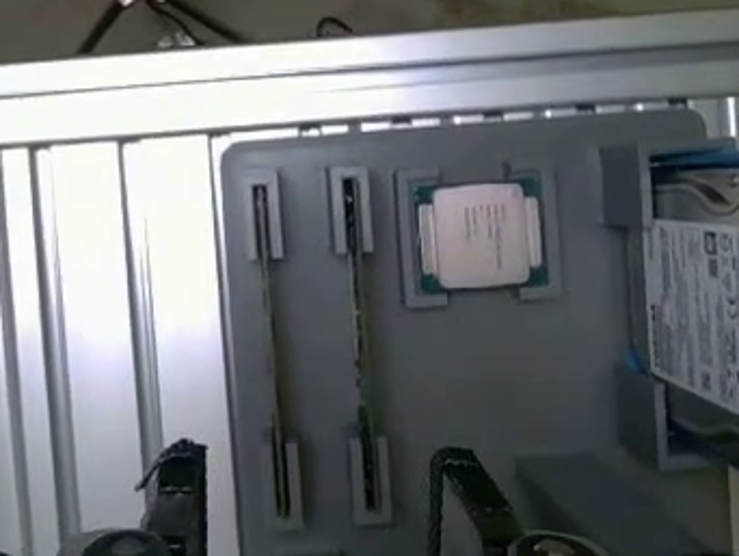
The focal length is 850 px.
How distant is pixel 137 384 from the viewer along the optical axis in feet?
1.201

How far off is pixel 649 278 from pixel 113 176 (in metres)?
0.223

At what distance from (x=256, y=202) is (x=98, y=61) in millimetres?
96

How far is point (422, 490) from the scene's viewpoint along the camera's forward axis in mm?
376

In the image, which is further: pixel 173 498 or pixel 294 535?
pixel 294 535

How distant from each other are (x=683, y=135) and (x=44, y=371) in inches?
11.44

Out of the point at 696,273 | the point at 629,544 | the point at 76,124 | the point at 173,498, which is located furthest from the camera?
the point at 76,124

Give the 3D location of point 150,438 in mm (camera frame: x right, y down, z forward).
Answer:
(-96, 70, 370)

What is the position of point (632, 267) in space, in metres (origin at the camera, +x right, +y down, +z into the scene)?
(0.106, -0.005, 0.370)

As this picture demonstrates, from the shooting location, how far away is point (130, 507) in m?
0.368

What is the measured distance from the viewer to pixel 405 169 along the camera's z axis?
1.173 ft

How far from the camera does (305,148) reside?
0.355 meters

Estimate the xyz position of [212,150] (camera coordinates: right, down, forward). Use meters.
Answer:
(-0.068, -0.056, 0.363)

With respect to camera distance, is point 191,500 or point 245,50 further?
point 245,50

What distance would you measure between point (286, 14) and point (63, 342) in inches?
36.40

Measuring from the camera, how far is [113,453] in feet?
1.201

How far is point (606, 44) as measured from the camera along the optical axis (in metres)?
0.377

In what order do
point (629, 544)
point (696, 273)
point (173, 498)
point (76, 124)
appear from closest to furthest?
point (173, 498) < point (629, 544) < point (696, 273) < point (76, 124)

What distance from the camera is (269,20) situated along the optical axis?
3.896ft

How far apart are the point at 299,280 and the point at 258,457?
0.257 ft

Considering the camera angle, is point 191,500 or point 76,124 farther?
point 76,124

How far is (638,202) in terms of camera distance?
1.123 feet

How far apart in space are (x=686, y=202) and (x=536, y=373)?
0.098m
